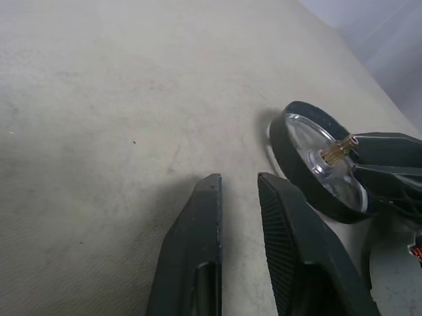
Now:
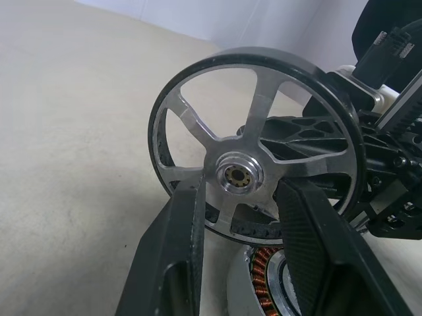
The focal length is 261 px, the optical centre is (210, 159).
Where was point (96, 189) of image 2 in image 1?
[254, 128]
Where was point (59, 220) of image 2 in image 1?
[229, 141]
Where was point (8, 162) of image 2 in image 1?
[191, 73]
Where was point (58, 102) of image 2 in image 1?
[222, 35]
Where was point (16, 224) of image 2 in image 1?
[200, 129]
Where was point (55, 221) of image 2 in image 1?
[226, 140]
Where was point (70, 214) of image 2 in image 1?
[236, 140]
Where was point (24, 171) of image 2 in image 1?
[203, 85]
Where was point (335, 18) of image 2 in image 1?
out of view
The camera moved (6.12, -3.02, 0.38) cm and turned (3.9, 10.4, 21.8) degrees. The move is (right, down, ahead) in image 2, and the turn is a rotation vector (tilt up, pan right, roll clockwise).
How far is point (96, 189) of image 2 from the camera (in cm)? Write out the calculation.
Match in image 1: (254, 128)
Lens distortion: small
Corrected for the turn = (254, 128) rotated by (-3.9, -10.4, -21.8) degrees = (196, 141)
Shift in x = 196 - 96 = 100 px
Pixels from centre = 196 - 210 = -14 px
Depth = (focal length * move right - pixels from centre * move ahead) / shift = (261 * 6.12 - (-14) * 0.38) / 100 = (1597.32 - (-5.32)) / 100 = 1602.64 / 100 = 16.0 cm
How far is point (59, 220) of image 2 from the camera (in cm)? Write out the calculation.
Match in image 1: (229, 141)
Lens distortion: small
Corrected for the turn = (229, 141) rotated by (-3.9, -10.4, -21.8) degrees = (178, 162)
Shift in x = 178 - 59 = 119 px
Pixels from centre = 178 - 210 = -32 px
Depth = (focal length * move right - pixels from centre * move ahead) / shift = (261 * 6.12 - (-32) * 0.38) / 119 = (1597.32 - (-12.16)) / 119 = 1609.48 / 119 = 13.5 cm
